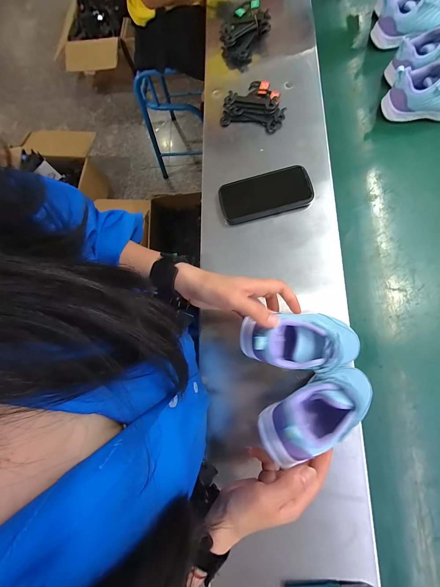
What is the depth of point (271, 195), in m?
0.459
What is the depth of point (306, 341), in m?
0.293
